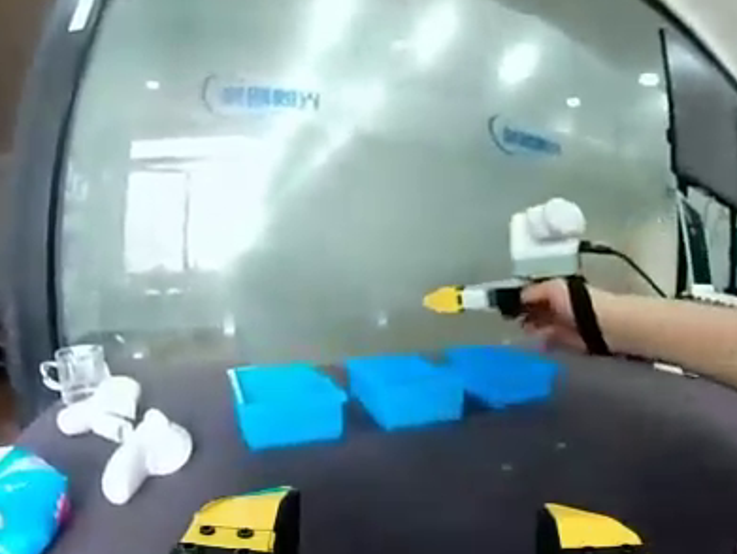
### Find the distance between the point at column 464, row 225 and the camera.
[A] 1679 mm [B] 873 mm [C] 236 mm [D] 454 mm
B

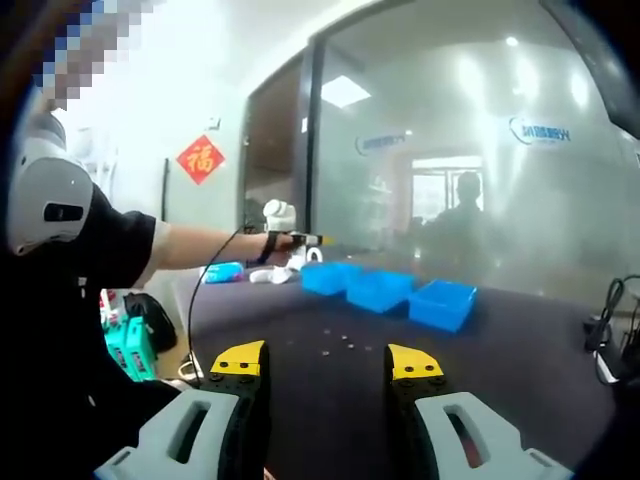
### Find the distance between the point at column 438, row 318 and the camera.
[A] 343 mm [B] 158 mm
A

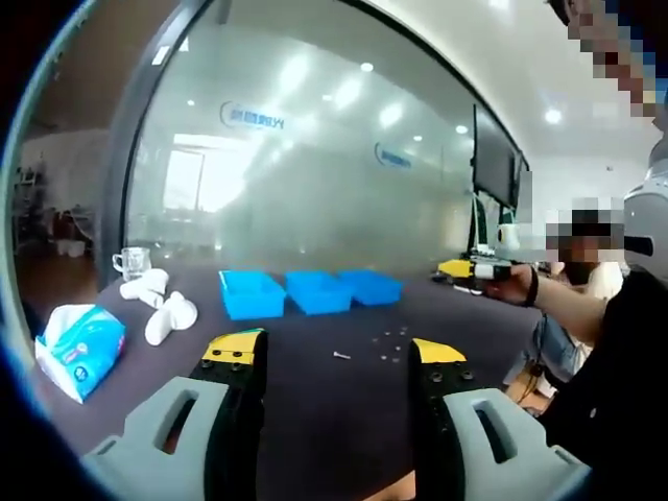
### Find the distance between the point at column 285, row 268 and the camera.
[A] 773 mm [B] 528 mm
A

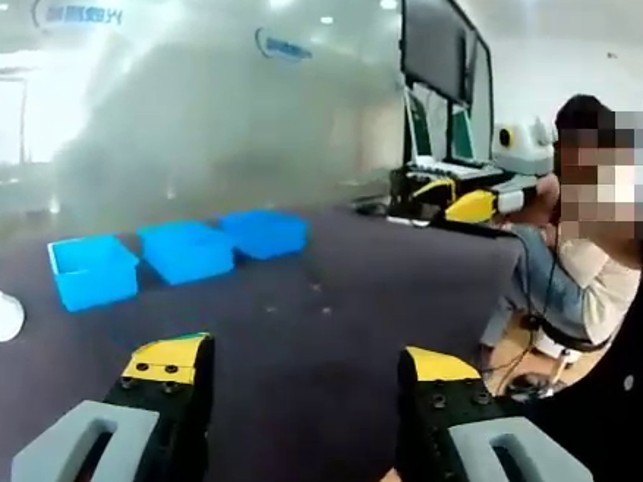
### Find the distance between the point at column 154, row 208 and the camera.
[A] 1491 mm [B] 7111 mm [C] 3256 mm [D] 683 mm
D

